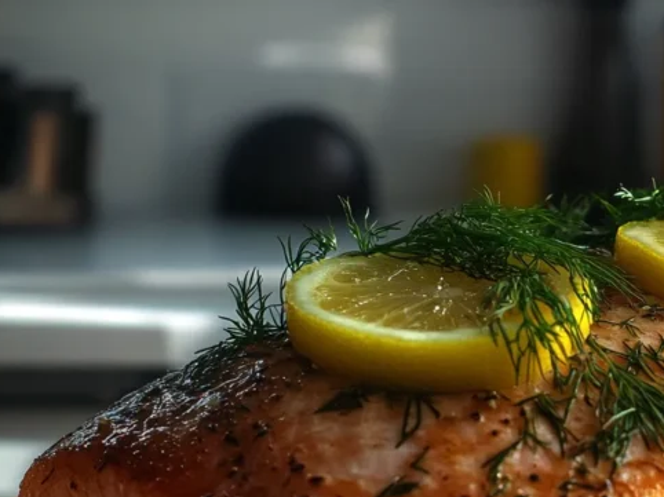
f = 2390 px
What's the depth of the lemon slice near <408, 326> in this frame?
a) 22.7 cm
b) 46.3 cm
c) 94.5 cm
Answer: b
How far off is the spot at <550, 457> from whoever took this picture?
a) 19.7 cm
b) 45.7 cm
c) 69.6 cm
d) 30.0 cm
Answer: b
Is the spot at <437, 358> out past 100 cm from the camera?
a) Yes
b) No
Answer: b
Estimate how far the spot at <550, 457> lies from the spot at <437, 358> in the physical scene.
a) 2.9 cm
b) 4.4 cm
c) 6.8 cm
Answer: a
